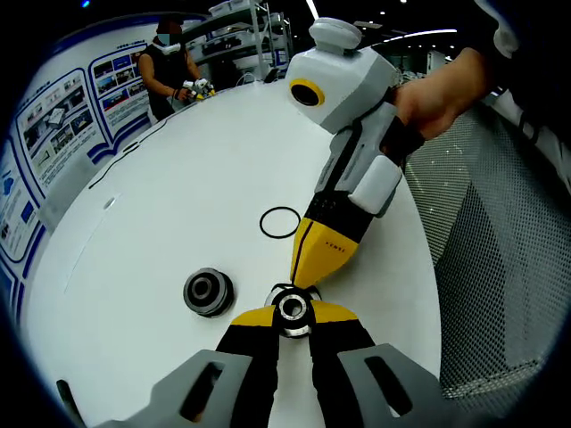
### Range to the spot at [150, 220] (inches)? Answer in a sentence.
The distance from the camera to the spot at [150, 220] is 9.1 inches.

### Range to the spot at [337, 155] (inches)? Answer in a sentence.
The distance from the camera to the spot at [337, 155] is 5.4 inches.

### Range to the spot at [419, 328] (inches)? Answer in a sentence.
The distance from the camera to the spot at [419, 328] is 4.2 inches.

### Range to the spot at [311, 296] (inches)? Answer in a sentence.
The distance from the camera to the spot at [311, 296] is 5.2 inches.

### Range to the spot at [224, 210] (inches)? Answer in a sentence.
The distance from the camera to the spot at [224, 210] is 8.8 inches.

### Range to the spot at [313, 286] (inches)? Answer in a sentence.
The distance from the camera to the spot at [313, 286] is 5.5 inches.

